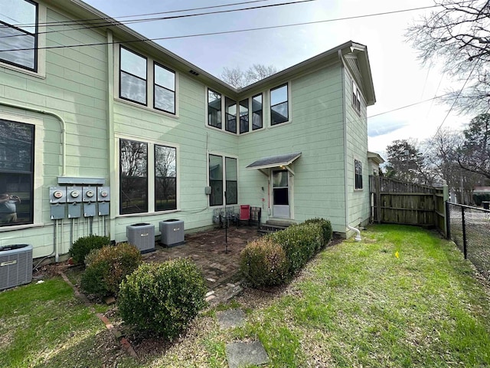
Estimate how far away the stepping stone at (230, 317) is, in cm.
279.7
